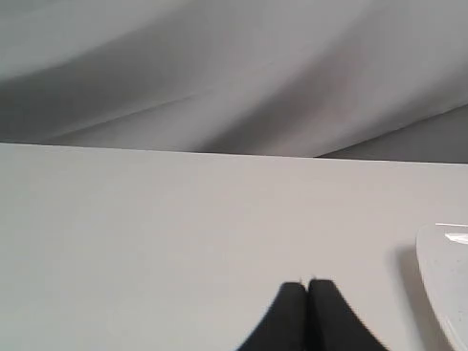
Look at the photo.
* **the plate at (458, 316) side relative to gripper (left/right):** right
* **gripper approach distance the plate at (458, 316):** 0.23 meters
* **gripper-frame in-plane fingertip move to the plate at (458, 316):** 0.13 meters right and 0.15 meters down
